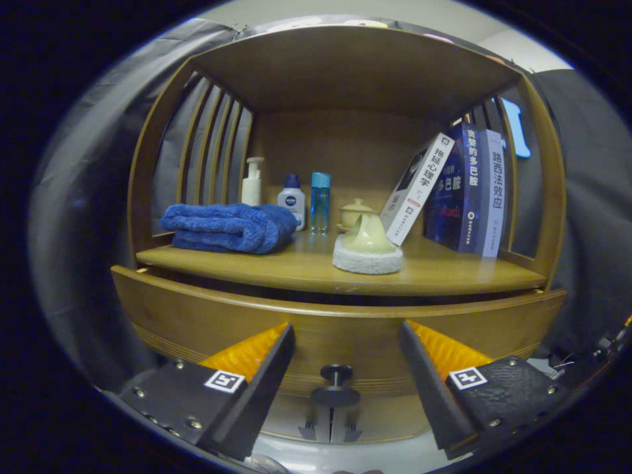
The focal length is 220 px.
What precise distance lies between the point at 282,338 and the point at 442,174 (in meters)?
0.432

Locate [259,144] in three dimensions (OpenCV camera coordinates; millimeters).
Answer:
(-163, -285, 521)

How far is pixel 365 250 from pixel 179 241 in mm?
250

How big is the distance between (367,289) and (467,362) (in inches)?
4.41

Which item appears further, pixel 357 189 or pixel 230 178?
pixel 357 189

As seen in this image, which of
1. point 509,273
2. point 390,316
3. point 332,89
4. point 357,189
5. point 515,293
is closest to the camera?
point 390,316

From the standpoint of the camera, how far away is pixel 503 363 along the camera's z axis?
2.03 inches

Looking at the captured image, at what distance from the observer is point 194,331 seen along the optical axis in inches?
6.20

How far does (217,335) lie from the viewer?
153mm

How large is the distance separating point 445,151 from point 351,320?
0.360 m

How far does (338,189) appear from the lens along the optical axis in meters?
0.514

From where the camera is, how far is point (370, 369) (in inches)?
5.45

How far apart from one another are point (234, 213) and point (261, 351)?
0.195m

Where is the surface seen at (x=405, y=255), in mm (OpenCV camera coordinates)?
(123, 29, 277)

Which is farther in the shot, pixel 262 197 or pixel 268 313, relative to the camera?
pixel 262 197

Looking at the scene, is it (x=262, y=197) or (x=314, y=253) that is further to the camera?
(x=262, y=197)

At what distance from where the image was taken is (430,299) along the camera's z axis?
16.7 cm

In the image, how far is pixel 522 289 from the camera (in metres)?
0.155

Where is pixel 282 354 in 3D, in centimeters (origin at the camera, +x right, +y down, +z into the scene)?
(-2.3, 8.0, 11.1)

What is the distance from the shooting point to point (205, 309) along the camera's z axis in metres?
0.152

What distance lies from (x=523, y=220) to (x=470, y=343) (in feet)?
2.252

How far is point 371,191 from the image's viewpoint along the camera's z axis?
1.652 ft

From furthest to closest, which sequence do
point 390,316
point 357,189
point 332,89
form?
point 357,189
point 332,89
point 390,316
